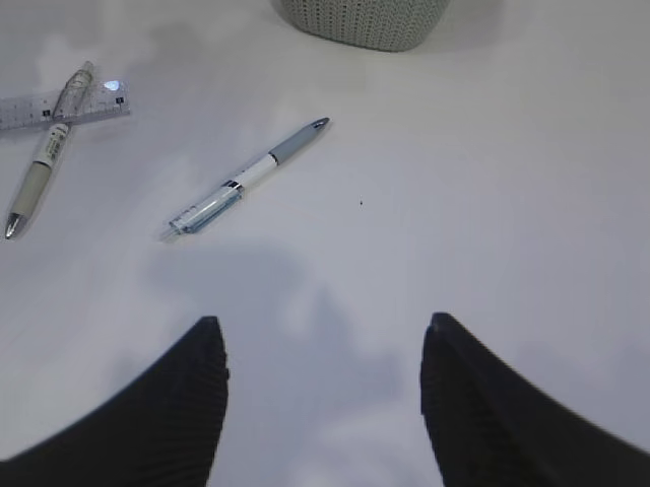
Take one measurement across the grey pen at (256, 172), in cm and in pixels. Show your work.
Actual size ≈ 14.3 cm
Edge pixels: (167, 238), (329, 120)
Size in the image = √((329 − 167)² + (238 − 120)²) = 200 px
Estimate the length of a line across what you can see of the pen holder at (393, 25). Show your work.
Actual size ≈ 11.1 cm
Edge pixels: (296, 25), (434, 25)
Size in the image = 434 − 296 = 138 px
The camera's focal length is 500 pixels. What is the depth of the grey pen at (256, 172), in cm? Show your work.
Depth = focal length × actual size / size in the image = 500 × 14.3 / 200 = 35.8 cm
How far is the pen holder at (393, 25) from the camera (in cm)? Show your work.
Depth = focal length × actual size / size in the image = 500 × 11.1 / 138 = 40.2 cm
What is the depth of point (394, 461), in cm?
27.6
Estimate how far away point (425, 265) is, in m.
0.328
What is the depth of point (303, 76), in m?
0.395
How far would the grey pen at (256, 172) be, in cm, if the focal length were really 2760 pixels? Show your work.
Depth = focal length × actual size / size in the image = 2760 × 14.3 / 200 = 197.3 cm
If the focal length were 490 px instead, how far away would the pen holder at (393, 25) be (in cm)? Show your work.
Depth = focal length × actual size / size in the image = 490 × 11.1 / 138 = 39.4 cm
